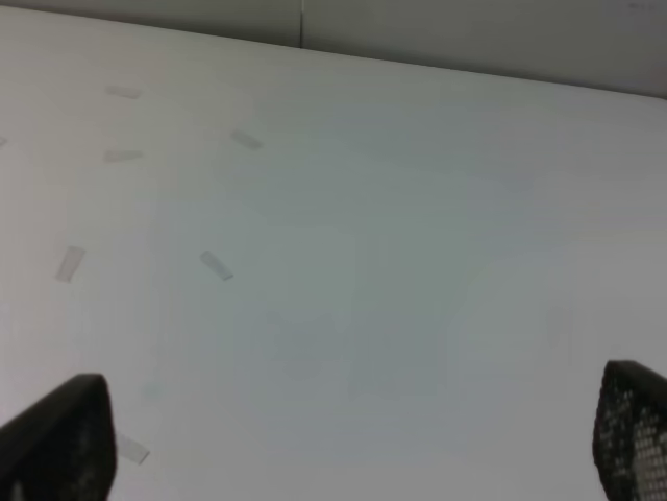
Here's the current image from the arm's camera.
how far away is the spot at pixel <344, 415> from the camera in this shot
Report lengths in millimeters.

approximately 390 mm

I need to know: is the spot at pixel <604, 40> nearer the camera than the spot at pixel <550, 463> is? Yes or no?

no

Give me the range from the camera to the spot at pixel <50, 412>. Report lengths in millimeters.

approximately 104 mm

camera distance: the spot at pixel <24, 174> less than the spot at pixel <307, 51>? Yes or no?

yes

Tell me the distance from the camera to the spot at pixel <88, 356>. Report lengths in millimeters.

approximately 398 mm

